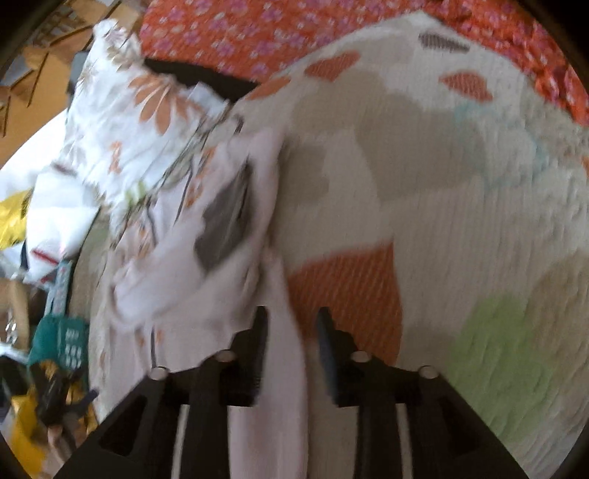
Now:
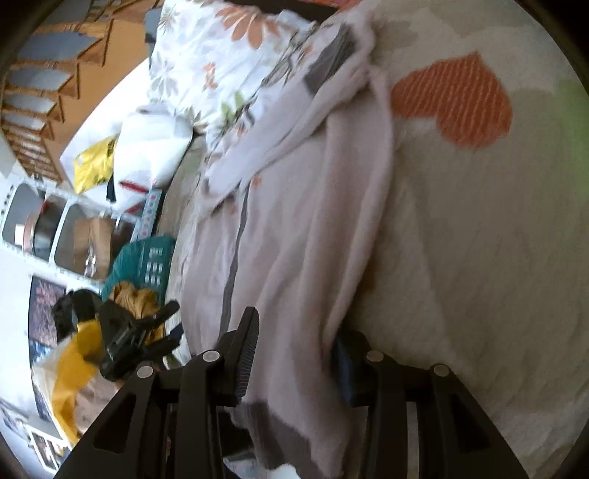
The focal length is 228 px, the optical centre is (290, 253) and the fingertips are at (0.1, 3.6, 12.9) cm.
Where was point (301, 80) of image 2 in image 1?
[193, 245]
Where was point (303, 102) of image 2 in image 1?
[195, 278]
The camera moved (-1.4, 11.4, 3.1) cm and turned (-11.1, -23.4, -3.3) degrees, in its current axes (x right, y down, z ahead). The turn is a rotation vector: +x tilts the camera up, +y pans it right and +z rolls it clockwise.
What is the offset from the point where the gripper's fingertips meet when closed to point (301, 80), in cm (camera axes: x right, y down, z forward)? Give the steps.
Match in image 1: (193, 245)
Lens distortion: too large to triangulate
Estimated depth ≈ 16.9 cm
Right of the camera ≈ 1.0 cm
Down from the camera ≈ -16.4 cm
Offset = (right, down, depth) - fingertips = (1.0, -16.4, 16.9) - (0.1, 3.6, 12.9) = (0.9, -20.0, 4.0) cm
If I closed now, would that point be between the fingertips? no
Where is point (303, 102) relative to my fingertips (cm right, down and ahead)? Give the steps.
Match in image 1: (195, 278)
Lens distortion: too large to triangulate
Estimated depth ≈ 16.8 cm
Right of the camera ≈ 1.1 cm
Down from the camera ≈ -13.2 cm
Offset = (right, down, depth) - fingertips = (1.1, -13.2, 16.8) - (0.1, 3.6, 12.9) = (1.0, -16.8, 3.9) cm
If I closed now, would that point be between the fingertips? no
